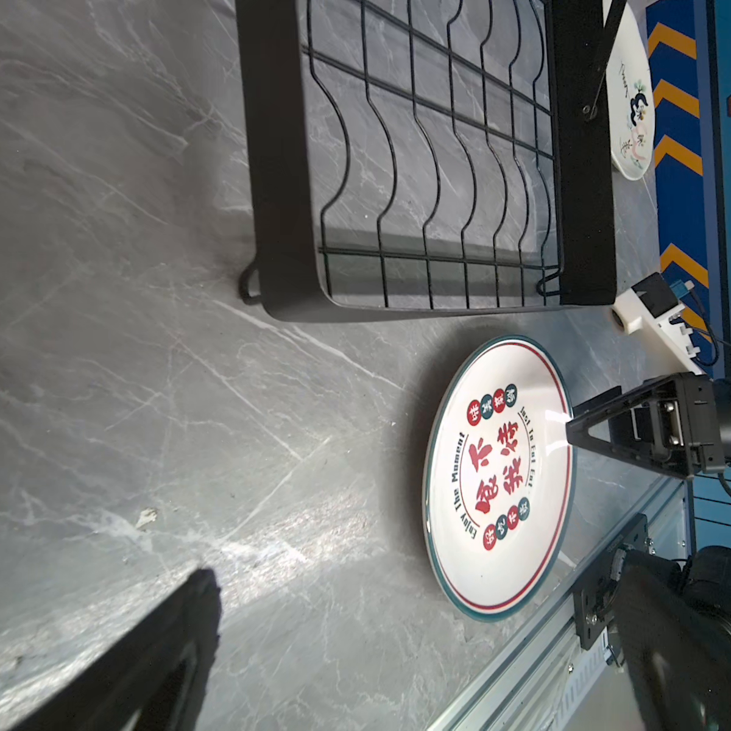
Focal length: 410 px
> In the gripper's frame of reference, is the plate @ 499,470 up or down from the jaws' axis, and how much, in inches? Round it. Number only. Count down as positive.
5
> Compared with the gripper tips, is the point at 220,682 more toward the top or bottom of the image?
bottom
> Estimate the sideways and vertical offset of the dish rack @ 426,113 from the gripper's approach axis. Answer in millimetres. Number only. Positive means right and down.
[7, -103]
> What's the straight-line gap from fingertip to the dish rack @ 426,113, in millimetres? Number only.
280
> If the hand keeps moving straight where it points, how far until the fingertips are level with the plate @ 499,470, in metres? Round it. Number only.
0.20
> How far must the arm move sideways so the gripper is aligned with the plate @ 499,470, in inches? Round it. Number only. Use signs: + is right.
3
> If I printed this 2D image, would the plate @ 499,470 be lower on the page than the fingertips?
no
